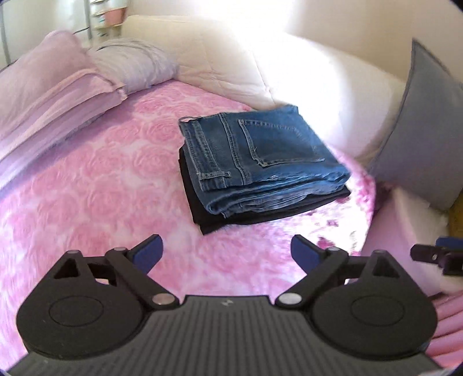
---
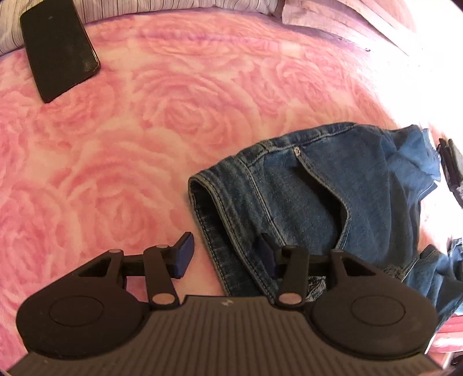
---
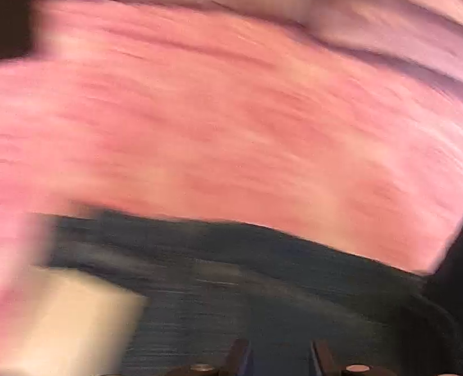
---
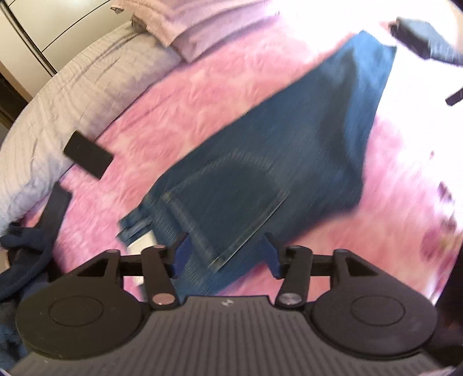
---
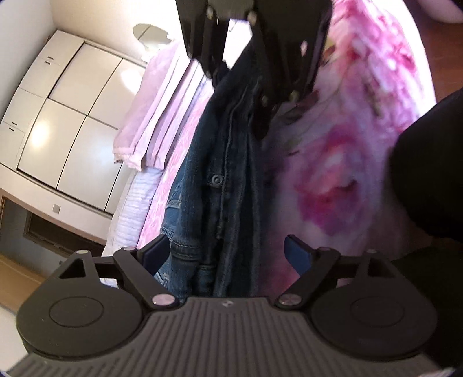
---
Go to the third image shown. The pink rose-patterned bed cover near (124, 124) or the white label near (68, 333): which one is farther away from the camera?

The pink rose-patterned bed cover.

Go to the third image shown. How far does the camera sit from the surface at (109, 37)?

41.8 centimeters.

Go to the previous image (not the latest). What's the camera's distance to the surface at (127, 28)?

59.7 centimeters.

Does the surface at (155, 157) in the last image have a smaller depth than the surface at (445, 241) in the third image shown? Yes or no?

No.

